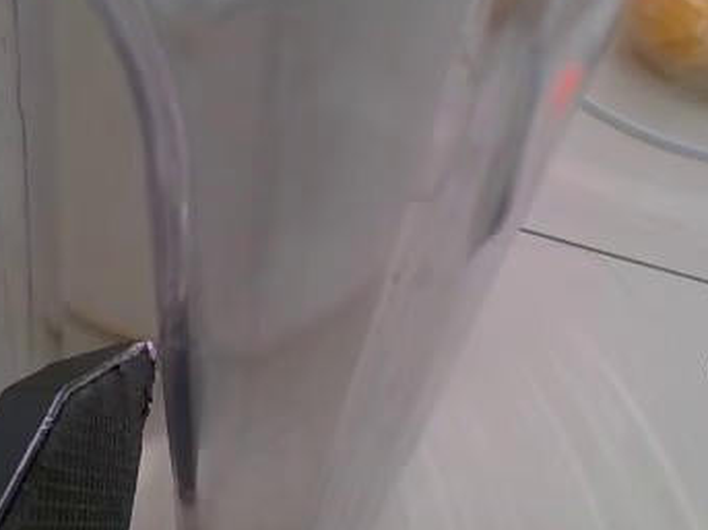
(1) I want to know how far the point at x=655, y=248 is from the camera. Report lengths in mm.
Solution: 302 millimeters.
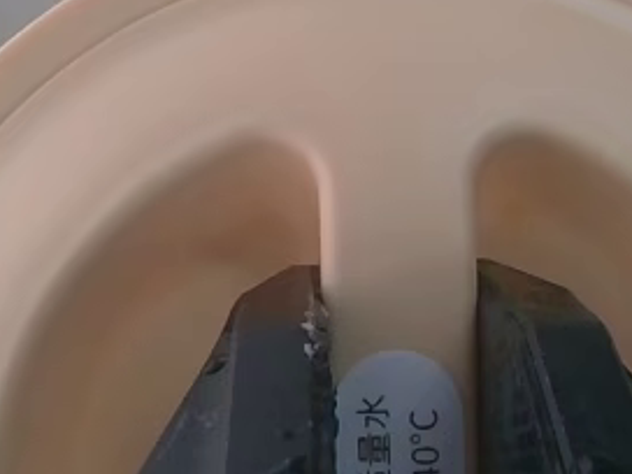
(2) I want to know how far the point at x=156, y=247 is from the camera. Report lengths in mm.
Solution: 102 millimeters.
